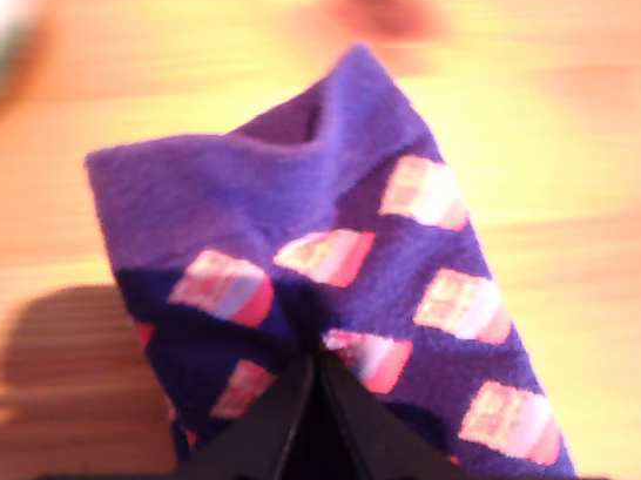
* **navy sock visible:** Yes.
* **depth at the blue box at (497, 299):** Blue box not visible.
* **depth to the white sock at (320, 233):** Not in frame.
